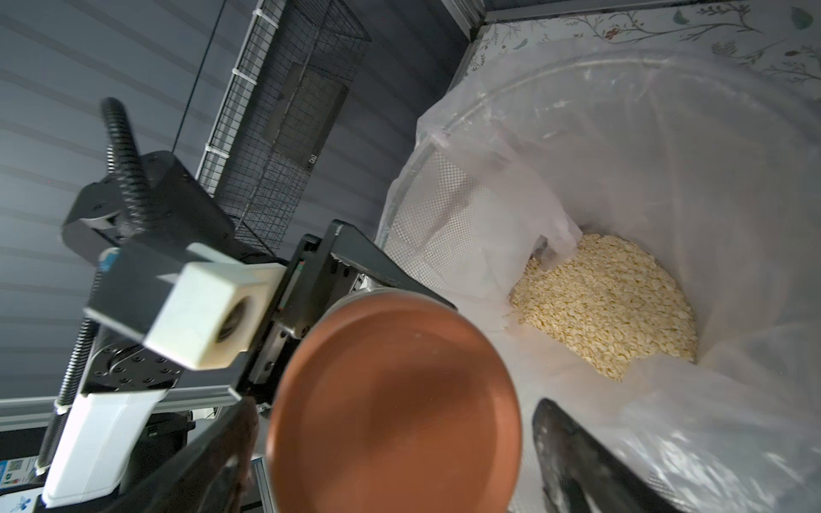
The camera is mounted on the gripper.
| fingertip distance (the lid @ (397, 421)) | 0.012 m |
